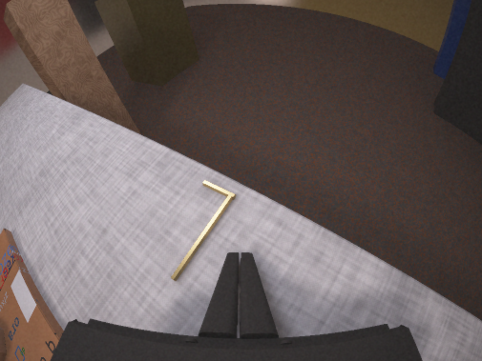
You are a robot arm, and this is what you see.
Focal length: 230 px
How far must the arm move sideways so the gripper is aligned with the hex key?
0.8 in to the left
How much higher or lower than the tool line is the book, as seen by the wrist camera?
2.1 in down
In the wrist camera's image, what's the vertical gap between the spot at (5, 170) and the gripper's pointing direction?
0.6 in up
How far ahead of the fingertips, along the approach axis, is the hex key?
0.6 in
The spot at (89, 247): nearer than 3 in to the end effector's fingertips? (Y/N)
N
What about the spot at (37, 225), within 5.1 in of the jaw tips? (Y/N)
N
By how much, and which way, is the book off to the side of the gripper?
6.9 in to the left
